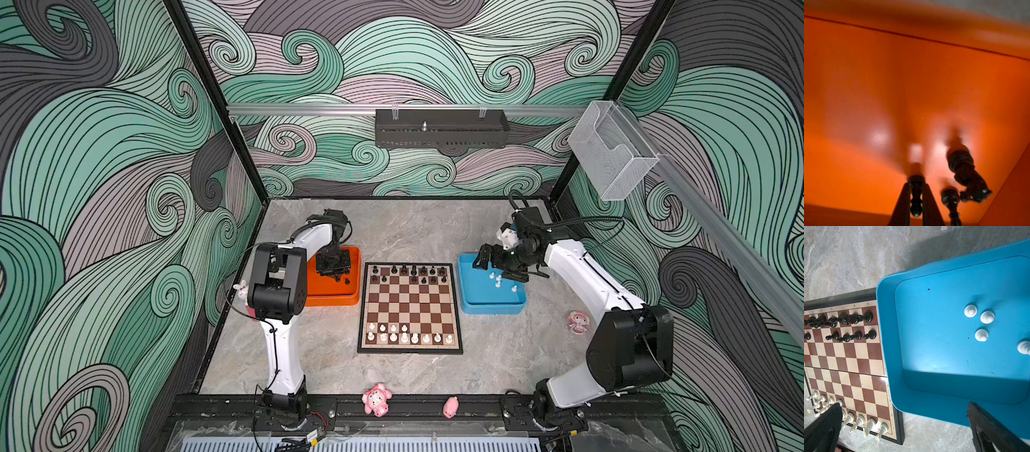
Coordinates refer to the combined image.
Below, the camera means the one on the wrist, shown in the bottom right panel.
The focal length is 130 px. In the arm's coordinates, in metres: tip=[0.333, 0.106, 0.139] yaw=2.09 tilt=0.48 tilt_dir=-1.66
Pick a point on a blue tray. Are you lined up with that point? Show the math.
Blue tray: at (914, 401)
Going straight down, the gripper lands at: (933, 354)
Offset right in the picture ≈ -0.024 m
Offset up in the picture ≈ -0.069 m
Picture right, in the arm's axes = (cos(yaw), sin(yaw)) = (cos(2.09), sin(2.09)) = (-0.496, 0.868)
Picture up, in the arm's axes = (-sin(yaw), cos(yaw)) = (-0.868, -0.496)
Move = offset right × picture right + offset up × picture up = -0.024 × (-0.496, 0.868) + (-0.069) × (-0.868, -0.496) = (0.072, 0.013) m
Target = tip + move = (0.333, 0.106) + (0.072, 0.013) = (0.405, 0.119) m
Length of the move = √(0.072² + 0.013²) = 0.073 m
Lined up (within 0.02 m)? 0.073 ≥ 0.02, so no
